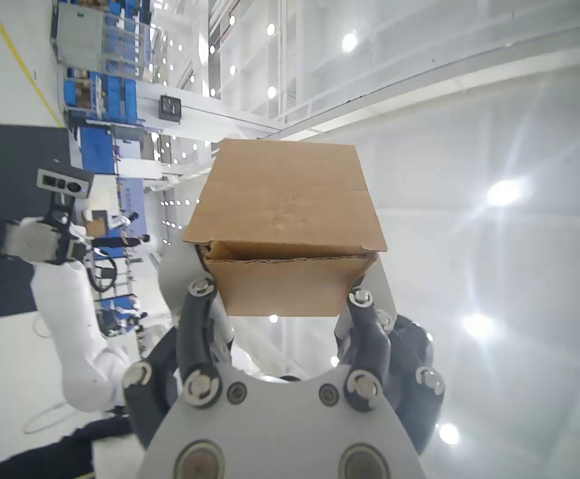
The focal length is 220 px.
Could you estimate how far the cardboard at (287, 220) is from the camera, in centimetres? Roughly is fine. Tell me briefly. Answer: Around 9 cm.
Would the cardboard at (287, 220) go between two walls 10 cm apart? Answer yes or no. Answer: Yes
